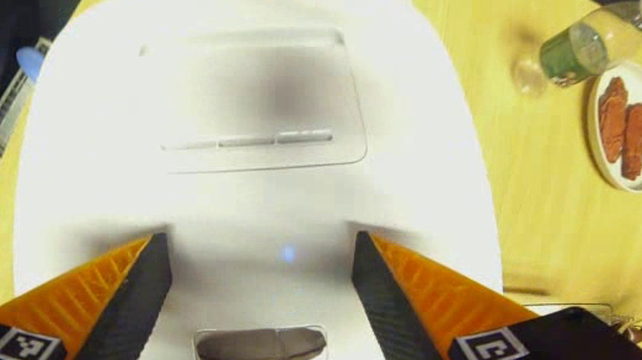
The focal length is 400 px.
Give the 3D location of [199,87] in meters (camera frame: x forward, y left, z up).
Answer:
(0.192, 0.063, 0.053)

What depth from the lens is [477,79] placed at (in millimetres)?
429

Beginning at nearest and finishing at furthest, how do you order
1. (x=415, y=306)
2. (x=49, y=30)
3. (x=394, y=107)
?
(x=415, y=306) < (x=394, y=107) < (x=49, y=30)

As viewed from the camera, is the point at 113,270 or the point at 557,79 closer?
the point at 113,270

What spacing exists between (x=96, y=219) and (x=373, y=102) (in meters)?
0.156

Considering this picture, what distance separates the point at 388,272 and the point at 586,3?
0.623m

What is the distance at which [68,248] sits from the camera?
0.161 meters

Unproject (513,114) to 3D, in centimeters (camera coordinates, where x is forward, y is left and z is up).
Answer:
(42.7, -23.2, 7.4)

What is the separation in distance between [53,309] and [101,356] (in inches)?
0.98

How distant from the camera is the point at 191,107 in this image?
0.618ft

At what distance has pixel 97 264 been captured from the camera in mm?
126

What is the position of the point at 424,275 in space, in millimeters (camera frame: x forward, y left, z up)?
(132, -37, -39)

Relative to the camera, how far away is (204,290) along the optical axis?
0.170 metres

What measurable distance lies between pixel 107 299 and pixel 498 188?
401 millimetres

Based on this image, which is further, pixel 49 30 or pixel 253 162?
pixel 49 30

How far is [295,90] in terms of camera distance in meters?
0.199

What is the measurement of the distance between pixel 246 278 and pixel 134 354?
0.232 feet

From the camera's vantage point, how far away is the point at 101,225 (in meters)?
0.168

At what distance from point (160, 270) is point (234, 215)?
0.045 meters

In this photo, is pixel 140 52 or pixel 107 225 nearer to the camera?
pixel 107 225

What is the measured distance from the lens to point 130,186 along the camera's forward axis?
0.175 m

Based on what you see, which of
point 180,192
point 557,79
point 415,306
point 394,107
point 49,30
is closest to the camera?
point 415,306

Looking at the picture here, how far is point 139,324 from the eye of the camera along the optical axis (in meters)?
0.122
